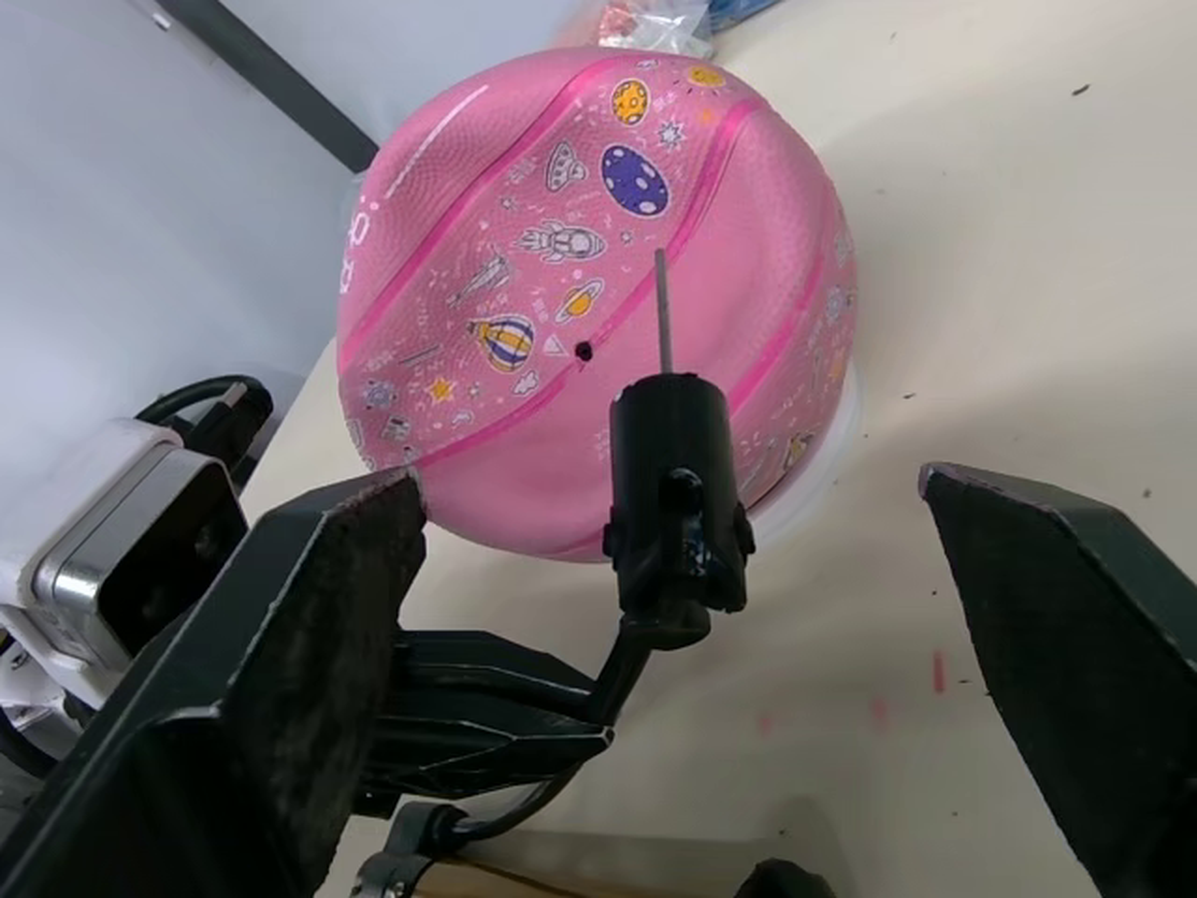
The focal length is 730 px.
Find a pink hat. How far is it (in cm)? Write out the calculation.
Location: (520, 201)
Edge pixels: (341, 304), (855, 304)
Span in pixels = 855 − 341 = 514 px
Physical span ≈ 16.0 cm
Distance = focal length × physical span ÷ span in pixels = 730 × 16.0 ÷ 514 = 22.7 cm
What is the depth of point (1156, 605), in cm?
6.1
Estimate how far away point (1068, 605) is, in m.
0.070
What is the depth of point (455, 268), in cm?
23.4
